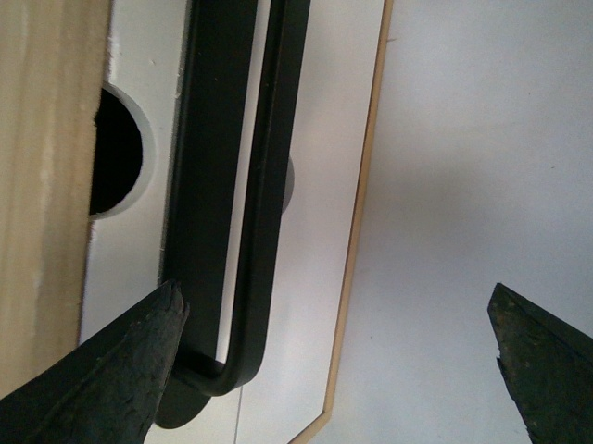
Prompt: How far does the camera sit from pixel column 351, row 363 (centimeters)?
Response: 28 centimeters

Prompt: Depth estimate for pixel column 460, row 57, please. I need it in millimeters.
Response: 237 millimeters

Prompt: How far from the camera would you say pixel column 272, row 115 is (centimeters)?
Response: 11 centimeters

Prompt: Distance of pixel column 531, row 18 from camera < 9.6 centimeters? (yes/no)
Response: no

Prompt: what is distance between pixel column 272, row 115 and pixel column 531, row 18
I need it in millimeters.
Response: 200 millimeters

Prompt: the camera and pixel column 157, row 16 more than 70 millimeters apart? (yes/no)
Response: yes

